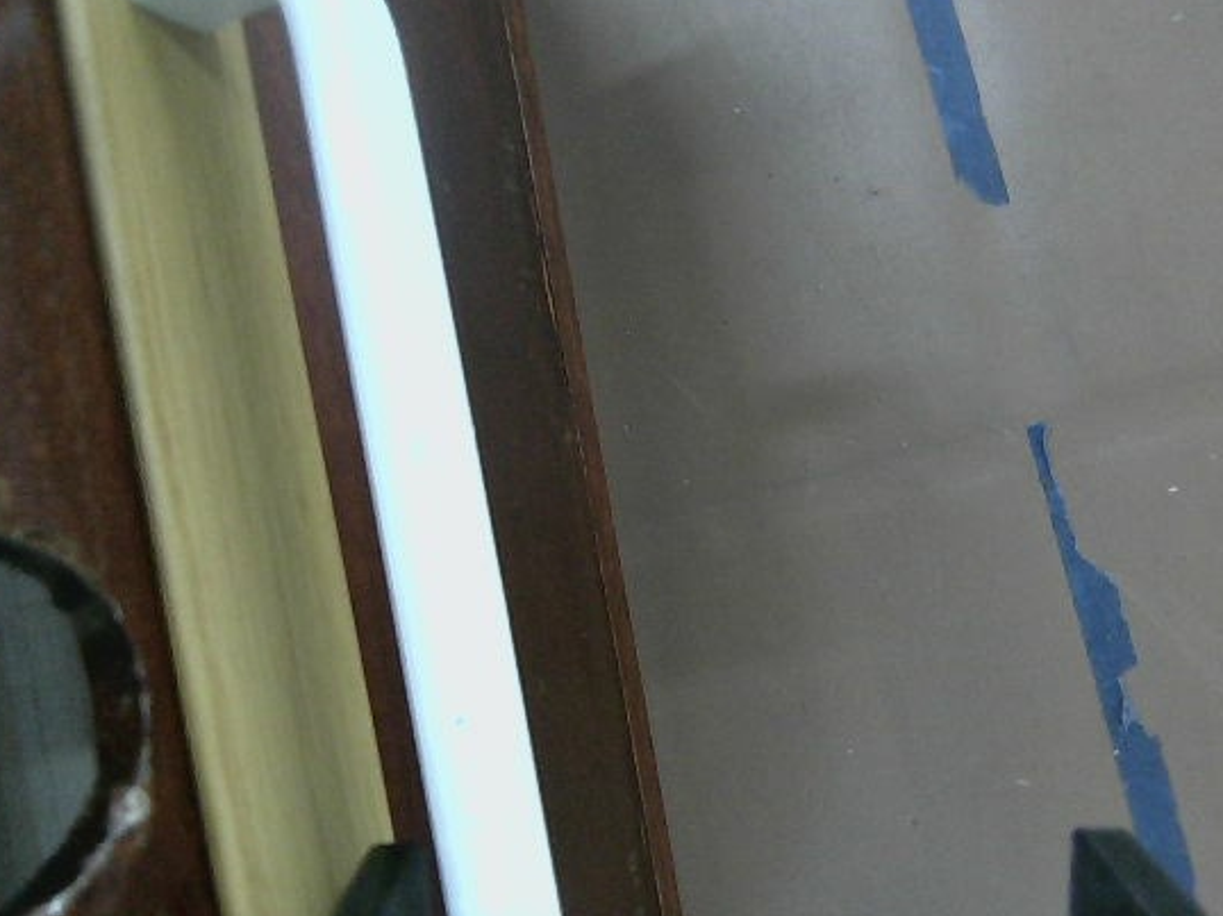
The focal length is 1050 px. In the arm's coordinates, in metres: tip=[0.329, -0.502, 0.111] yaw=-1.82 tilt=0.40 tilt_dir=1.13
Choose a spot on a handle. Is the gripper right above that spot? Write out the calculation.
Handle: at (421, 551)
Where the gripper would land: (888, 702)
Gap right in the image: about -0.021 m
Gap up in the image: about 0.053 m
Image right, in the arm's axes = (cos(yaw), sin(yaw)) = (cos(-1.82), sin(-1.82)) = (-0.247, -0.969)
Image up, in the arm's axes = (-sin(yaw), cos(yaw)) = (0.969, -0.247)
Move = gap right * image right + gap up * image up = -0.021 * (-0.247, -0.969) + 0.053 * (0.969, -0.247) = (0.057, 0.007) m
Goal = tip + move = (0.329, -0.502) + (0.057, 0.007) = (0.386, -0.495) m
Length of the move = sqrt(0.057^2 + 0.007^2) = 0.057 m
Lined up (within 0.02 m)? 0.057 >= 0.02, so no
